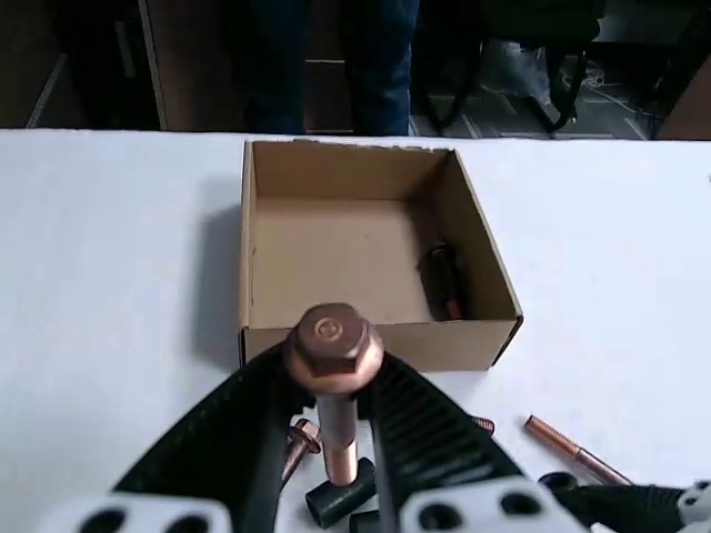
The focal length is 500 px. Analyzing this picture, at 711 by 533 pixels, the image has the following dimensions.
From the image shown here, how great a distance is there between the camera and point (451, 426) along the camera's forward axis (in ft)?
0.307

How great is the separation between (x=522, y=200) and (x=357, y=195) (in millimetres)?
150

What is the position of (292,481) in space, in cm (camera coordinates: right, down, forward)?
(-3.2, 10.8, 25.7)

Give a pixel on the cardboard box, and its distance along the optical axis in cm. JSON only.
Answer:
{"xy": [433, 347], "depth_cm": 30.1}

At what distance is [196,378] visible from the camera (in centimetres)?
29.0

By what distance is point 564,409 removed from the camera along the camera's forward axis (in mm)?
305

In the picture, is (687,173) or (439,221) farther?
(687,173)

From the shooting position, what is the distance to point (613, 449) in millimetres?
292

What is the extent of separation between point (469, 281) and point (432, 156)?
0.349 feet

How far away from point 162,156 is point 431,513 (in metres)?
0.406

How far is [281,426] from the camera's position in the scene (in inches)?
3.97

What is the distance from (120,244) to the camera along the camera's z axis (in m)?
0.348

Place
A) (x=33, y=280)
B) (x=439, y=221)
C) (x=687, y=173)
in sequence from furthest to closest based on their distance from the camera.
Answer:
(x=687, y=173), (x=439, y=221), (x=33, y=280)

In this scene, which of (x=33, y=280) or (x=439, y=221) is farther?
(x=439, y=221)

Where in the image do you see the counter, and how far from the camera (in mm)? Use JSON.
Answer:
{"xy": [112, 279], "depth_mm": 328}

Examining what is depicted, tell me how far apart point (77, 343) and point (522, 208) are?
351mm

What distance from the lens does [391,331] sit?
0.946 ft

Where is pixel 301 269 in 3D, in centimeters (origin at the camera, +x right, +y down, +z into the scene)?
(-3.8, 0.0, 35.7)

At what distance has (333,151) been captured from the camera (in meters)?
0.374
